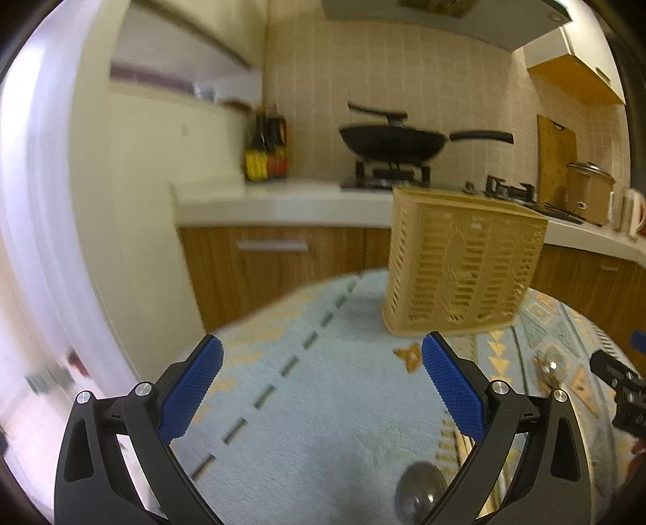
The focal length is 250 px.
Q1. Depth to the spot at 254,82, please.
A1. Around 801 millimetres.

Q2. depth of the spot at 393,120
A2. Around 612 millimetres.

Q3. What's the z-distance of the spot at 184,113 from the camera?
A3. Around 426 millimetres.

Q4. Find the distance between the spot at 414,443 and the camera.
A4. Around 140 millimetres.

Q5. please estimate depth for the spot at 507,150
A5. Around 791 millimetres.

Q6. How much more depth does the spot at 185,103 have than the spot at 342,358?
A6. Around 190 millimetres.

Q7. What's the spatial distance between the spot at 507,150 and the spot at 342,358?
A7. Around 1163 millimetres.

